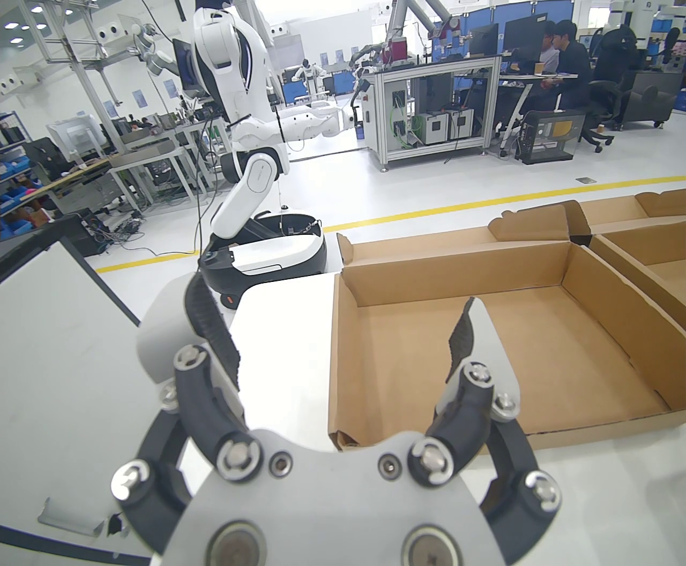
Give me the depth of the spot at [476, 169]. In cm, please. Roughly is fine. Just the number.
250
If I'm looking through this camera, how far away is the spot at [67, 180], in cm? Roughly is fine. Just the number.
261
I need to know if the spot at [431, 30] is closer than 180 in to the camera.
yep
